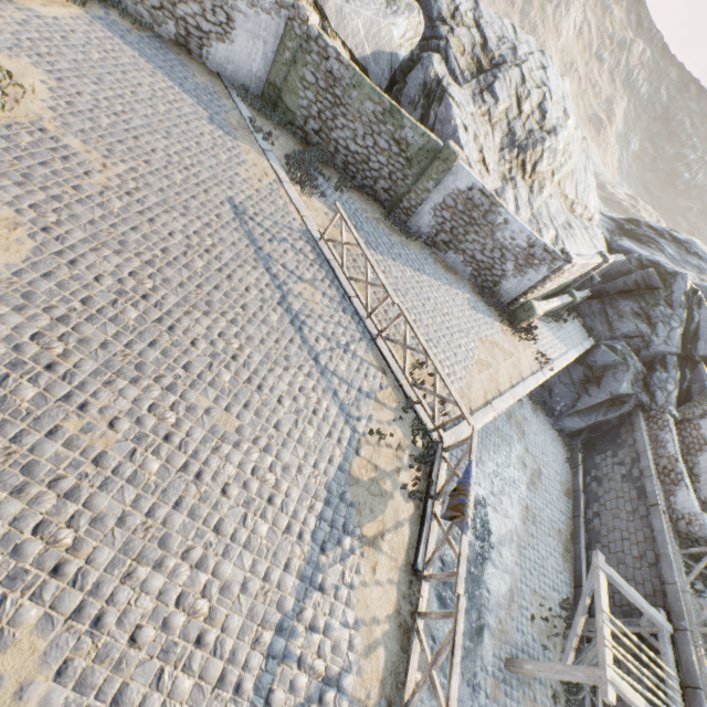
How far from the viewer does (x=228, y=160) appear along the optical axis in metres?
10.3

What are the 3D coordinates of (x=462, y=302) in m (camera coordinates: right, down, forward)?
(4.23, -2.00, 13.74)

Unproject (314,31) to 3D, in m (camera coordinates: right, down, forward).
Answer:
(-1.24, -10.22, 11.22)

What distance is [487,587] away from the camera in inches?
458

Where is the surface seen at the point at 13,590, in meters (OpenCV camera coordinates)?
(-3.91, 2.73, 4.07)

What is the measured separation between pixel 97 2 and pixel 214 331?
465 inches

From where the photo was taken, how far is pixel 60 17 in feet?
31.4

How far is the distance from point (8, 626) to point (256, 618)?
112 inches

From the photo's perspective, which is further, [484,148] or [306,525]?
[484,148]

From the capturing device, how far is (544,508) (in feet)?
50.2

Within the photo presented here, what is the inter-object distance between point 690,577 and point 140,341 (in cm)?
1755

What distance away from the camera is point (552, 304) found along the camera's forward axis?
1667cm

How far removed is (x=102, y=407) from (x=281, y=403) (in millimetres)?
2970

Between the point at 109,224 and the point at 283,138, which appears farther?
the point at 283,138

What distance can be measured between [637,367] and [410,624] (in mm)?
18574

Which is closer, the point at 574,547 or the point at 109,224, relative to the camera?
the point at 109,224

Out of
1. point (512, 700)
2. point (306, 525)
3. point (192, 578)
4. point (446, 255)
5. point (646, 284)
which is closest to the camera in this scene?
point (192, 578)

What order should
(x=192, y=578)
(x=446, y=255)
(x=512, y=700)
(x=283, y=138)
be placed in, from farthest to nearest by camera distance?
(x=446, y=255)
(x=283, y=138)
(x=512, y=700)
(x=192, y=578)

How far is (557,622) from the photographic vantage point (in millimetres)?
12461

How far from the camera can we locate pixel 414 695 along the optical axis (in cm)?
537

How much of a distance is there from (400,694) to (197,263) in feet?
29.0

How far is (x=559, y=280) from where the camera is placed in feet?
52.9

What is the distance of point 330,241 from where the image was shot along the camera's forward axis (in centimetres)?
1036
